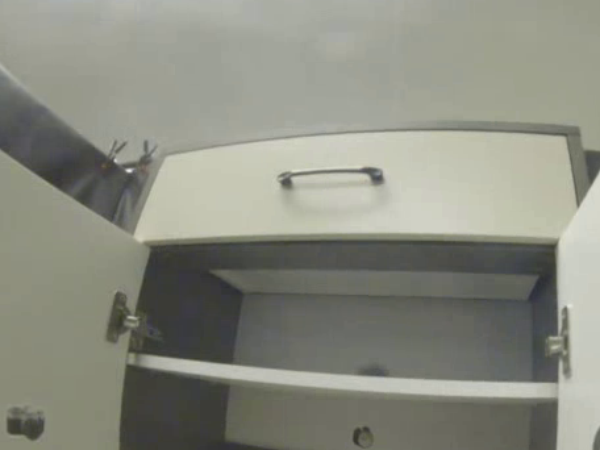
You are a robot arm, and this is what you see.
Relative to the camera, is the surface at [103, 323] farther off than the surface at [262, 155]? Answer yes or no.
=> no
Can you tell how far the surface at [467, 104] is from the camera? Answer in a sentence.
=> The depth is 175.2cm.
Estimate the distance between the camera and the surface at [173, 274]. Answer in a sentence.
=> Its depth is about 53.8cm.
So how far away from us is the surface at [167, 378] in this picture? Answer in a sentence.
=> It's roughly 51.3cm from the lens.
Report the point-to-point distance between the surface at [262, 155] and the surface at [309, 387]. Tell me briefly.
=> approx 29.6cm
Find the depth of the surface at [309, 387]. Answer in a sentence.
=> The surface at [309, 387] sits about 37.4cm away.
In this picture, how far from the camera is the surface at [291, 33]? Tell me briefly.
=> Depth: 164.4cm.
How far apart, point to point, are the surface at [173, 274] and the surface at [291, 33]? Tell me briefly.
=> About 148.5cm.
